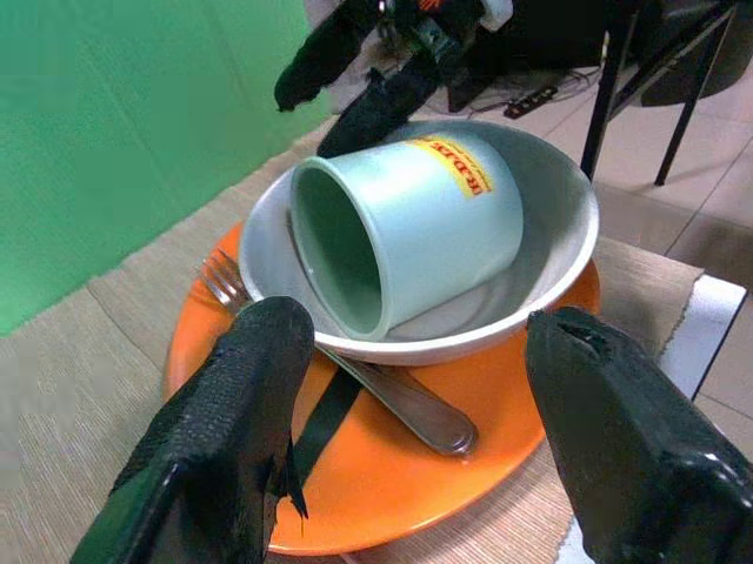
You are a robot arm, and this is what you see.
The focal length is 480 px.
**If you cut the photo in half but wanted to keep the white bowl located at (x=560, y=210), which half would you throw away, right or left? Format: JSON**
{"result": "left"}

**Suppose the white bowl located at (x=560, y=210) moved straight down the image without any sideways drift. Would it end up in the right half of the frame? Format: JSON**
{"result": "yes"}

